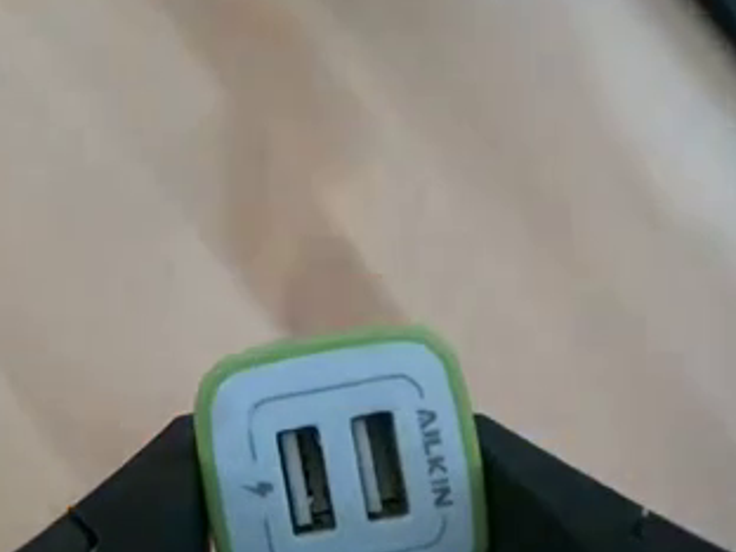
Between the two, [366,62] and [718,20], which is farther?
[718,20]

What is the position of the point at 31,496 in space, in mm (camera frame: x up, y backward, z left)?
(-77, -250, 117)

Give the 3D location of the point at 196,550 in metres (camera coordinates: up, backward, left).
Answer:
(-0.030, -0.081, 0.019)

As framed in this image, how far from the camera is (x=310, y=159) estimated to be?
0.325 m

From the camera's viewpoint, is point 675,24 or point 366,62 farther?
point 675,24

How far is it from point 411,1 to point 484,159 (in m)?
0.082

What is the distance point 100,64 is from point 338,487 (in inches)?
10.42

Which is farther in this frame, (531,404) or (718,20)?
(718,20)

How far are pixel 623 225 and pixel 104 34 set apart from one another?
9.69 inches

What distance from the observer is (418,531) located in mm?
86

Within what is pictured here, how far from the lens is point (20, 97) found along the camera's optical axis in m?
0.287

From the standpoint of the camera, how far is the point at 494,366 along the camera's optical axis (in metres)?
0.330

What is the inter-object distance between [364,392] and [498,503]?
2.0cm

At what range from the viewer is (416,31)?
36.2 cm

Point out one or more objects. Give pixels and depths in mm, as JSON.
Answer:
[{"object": "green-rimmed white charger block", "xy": [336, 470], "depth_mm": 85}]

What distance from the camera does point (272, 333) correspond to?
0.298 meters

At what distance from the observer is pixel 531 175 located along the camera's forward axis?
1.192 feet

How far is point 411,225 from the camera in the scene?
334mm
